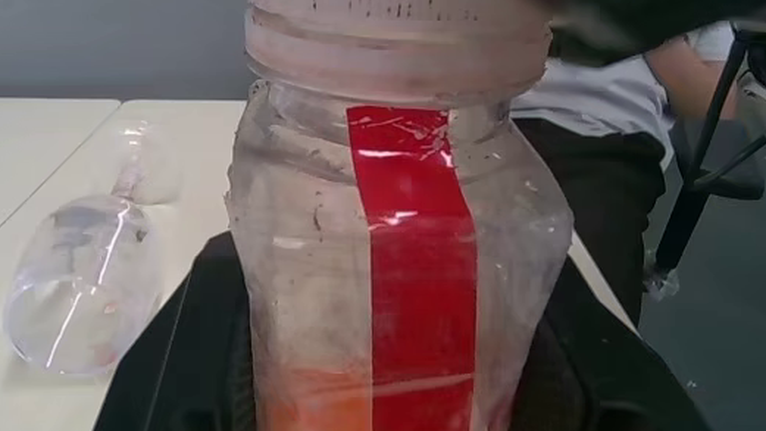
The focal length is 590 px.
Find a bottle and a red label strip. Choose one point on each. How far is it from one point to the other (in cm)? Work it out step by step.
Bottle: pixel (400, 225), depth ~ 5.9 cm
Red label strip: pixel (424, 252), depth ~ 5.9 cm
Offset in the image plane ~ 0.4 cm
Depth offset = 5.9 - 5.9 = 0.0 cm
Straight-line distance = sqrt(offset in the image plane**2 + depth offset**2) = sqrt(0.4**2 + 0.0**2) = 0.4 cm
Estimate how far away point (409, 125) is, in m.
0.06
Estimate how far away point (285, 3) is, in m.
0.06
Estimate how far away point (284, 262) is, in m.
0.06
